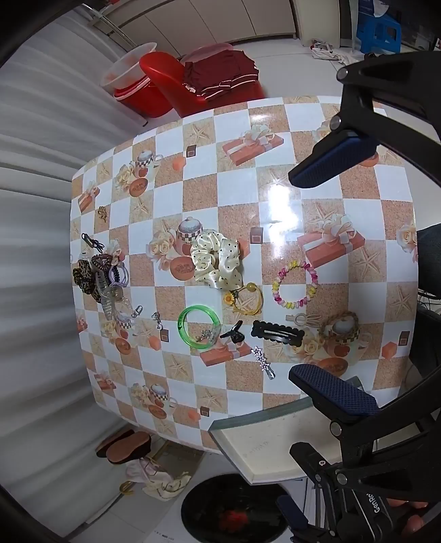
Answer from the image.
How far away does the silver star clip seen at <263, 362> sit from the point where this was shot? 32.0cm
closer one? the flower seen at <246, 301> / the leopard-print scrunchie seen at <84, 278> the flower
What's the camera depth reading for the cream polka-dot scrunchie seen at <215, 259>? 31.3cm
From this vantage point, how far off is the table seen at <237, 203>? 31.8cm
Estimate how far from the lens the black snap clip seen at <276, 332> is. 30.8cm
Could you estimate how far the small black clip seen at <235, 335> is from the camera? 32.6cm
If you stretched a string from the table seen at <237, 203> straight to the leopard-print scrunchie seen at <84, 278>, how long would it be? 35.8cm
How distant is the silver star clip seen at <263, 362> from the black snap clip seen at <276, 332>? 5.9cm
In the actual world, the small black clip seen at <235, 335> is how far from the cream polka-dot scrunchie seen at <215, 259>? 12.4cm
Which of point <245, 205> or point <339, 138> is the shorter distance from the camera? point <339, 138>
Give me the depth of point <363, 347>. 27.0cm
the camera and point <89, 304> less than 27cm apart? no
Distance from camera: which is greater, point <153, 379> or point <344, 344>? point <153, 379>
